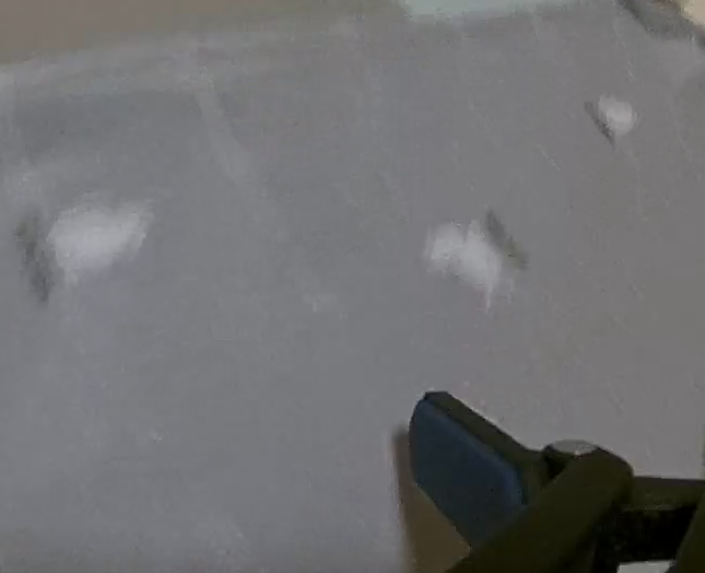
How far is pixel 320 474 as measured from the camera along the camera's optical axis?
6.65 inches

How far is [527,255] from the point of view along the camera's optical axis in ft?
0.747

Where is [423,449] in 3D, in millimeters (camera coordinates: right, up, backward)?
(13, -28, -137)

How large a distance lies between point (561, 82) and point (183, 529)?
208 mm

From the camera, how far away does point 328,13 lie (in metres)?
0.248

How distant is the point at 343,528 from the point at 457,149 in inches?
4.75

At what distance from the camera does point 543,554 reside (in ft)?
0.266

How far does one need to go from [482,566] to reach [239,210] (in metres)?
0.131

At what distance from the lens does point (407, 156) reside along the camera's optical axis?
0.228 metres

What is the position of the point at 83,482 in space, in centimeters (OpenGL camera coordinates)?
(-5.0, -3.8, -14.7)

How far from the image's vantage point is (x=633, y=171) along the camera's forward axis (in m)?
0.274

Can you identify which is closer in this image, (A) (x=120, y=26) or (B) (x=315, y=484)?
(B) (x=315, y=484)

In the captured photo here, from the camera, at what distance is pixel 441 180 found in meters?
0.229

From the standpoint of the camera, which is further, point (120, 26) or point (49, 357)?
point (120, 26)

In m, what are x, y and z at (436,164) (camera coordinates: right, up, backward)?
(0.025, 0.034, -0.232)

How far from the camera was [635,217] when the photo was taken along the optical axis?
0.260 m

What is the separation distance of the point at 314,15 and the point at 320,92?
34 millimetres

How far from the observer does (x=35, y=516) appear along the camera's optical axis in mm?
139

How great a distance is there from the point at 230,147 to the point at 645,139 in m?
0.166

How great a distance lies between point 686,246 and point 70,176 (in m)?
0.201
